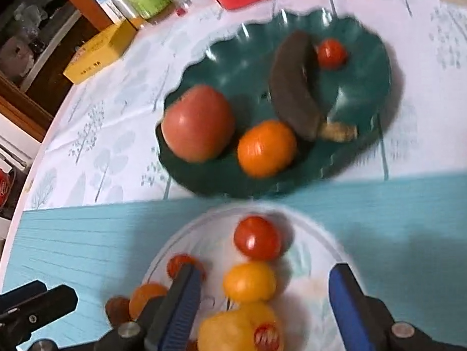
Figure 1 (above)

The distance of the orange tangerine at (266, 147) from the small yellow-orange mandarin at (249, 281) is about 9.4 cm.
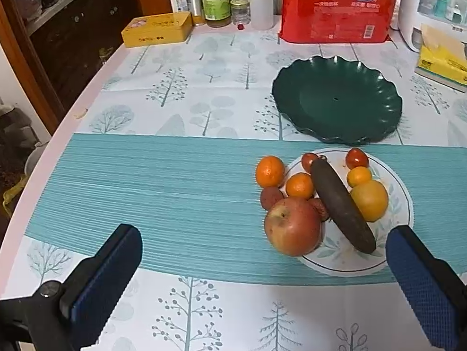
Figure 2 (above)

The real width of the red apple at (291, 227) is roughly 6.4 cm.
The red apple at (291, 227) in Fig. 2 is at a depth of 30.8 cm.
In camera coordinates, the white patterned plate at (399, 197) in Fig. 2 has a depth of 38.6 cm.
